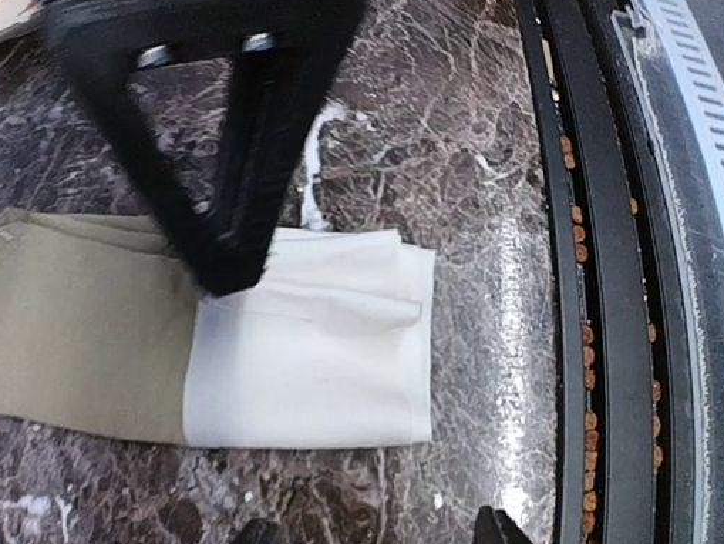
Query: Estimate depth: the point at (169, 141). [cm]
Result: Somewhere near 20.4 centimetres.
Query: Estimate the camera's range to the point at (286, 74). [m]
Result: Depth: 0.101 metres.
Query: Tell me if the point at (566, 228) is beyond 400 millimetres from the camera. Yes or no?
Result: no
